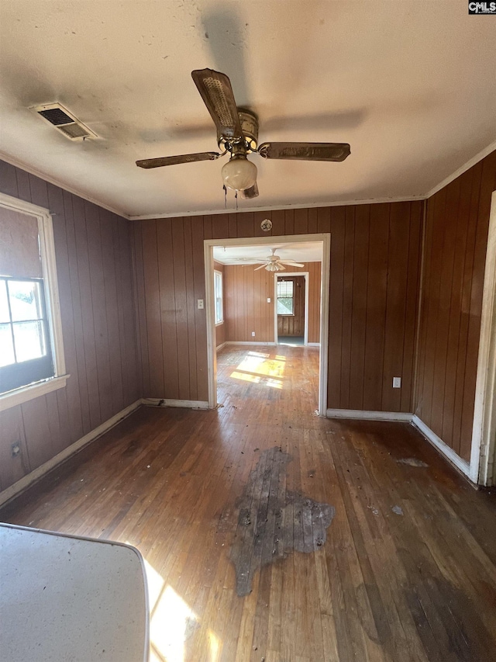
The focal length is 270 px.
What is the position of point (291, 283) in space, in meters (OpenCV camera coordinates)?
(1.57, -1.70, 9.58)

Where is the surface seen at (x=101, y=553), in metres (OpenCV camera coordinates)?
(-0.44, 0.67, 0.80)

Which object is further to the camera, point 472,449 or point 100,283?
point 100,283

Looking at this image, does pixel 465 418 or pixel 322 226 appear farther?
pixel 322 226

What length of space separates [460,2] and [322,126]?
2.40 feet

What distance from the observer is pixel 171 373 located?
137 inches

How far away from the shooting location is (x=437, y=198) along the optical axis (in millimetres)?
2543

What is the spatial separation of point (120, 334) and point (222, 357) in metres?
3.35

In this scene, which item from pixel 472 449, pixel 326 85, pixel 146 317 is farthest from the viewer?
pixel 146 317

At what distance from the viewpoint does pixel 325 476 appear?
2.14m

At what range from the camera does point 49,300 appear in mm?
2293

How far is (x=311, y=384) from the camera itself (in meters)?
4.28

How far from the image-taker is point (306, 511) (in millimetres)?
1780

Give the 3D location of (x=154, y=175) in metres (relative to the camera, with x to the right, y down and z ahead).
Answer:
(-0.76, -1.27, 2.19)

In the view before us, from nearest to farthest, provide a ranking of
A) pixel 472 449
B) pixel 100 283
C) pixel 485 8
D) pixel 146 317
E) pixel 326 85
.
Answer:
pixel 485 8 → pixel 326 85 → pixel 472 449 → pixel 100 283 → pixel 146 317

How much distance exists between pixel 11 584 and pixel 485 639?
178 centimetres

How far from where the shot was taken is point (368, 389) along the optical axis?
3096mm

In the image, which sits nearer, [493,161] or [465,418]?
[493,161]

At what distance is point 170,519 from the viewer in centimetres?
173

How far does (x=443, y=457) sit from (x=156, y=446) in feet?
8.62

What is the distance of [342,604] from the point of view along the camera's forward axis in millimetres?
1242

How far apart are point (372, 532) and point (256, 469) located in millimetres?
918

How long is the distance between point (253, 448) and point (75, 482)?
58.6 inches
